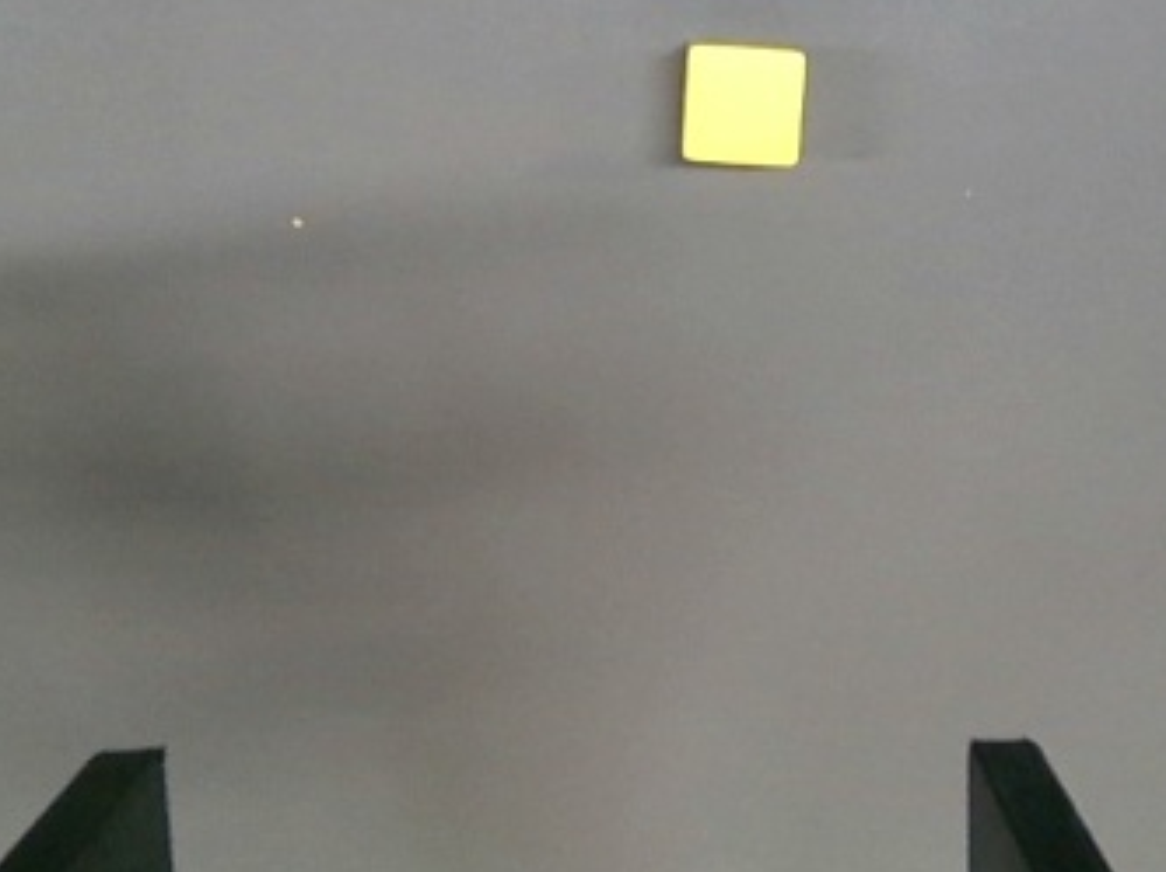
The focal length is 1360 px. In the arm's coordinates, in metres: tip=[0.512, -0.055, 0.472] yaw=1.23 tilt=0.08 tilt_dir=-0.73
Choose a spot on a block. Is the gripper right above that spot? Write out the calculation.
Block: pixel (747, 99)
Going straight down, the gripper lands at: (657, 209)
Gap right in the image ~ 0.040 m
Gap up in the image ~ 0.054 m
Image right, in the arm's axes = (cos(yaw), sin(yaw)) = (cos(1.23), sin(1.23)) = (0.334, 0.942)
Image up, in the arm's axes = (-sin(yaw), cos(yaw)) = (-0.942, 0.334)
Move = gap right * image right + gap up * image up = 0.040 * (0.334, 0.942) + 0.054 * (-0.942, 0.334) = (-0.038, 0.056) m
Goal = tip + move = (0.512, -0.055) + (-0.038, 0.056) = (0.474, 0.001) m
Distance to move = sqrt((-0.038)**2 + 0.056**2) = 0.068 m
Lined up (within 0.02 m)? 0.068 >= 0.02, so no
